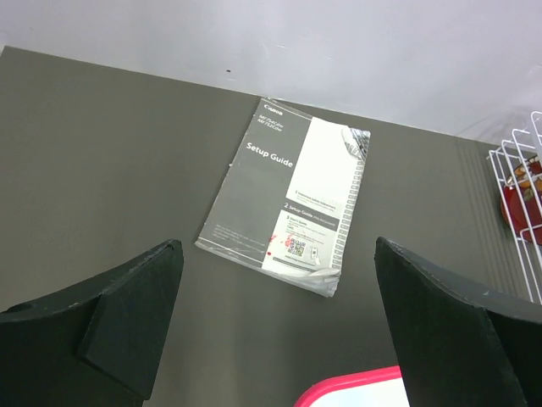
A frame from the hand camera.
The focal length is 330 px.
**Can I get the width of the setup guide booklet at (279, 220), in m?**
about 0.181 meters

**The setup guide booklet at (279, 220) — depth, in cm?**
about 43.8 centimeters

